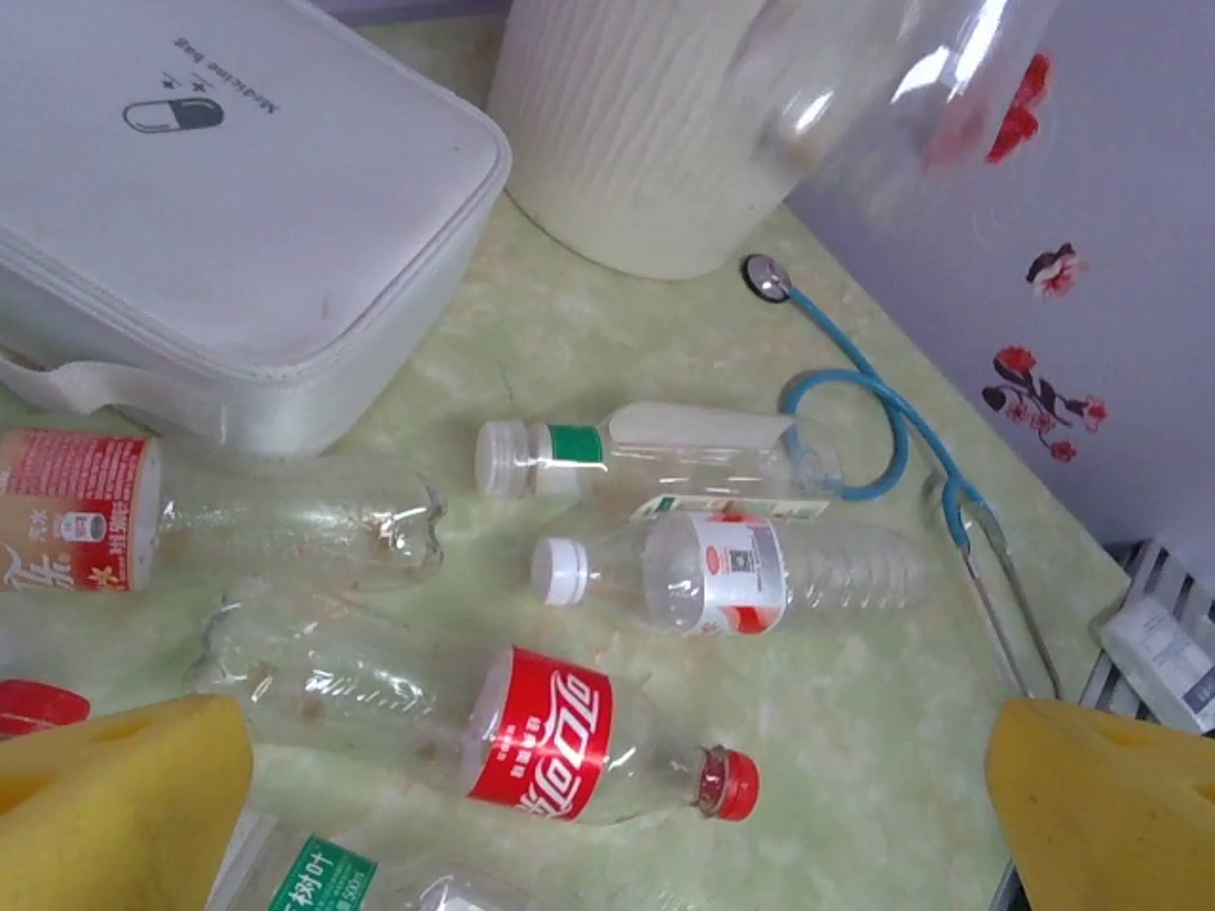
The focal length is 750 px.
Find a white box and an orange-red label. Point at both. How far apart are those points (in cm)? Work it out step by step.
White box: at (247, 204), depth ~ 32.0 cm
Orange-red label: at (69, 484), depth ~ 26.5 cm
Offset across the image ~ 12.5 cm
Depth offset = 32.0 - 26.5 = 5.5 cm
Distance = sqrt(offset across the image**2 + depth offset**2) = sqrt(12.5**2 + 5.5**2) = 13.7 cm
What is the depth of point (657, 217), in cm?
48.0
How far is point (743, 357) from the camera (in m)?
0.543
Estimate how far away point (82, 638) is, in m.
0.295
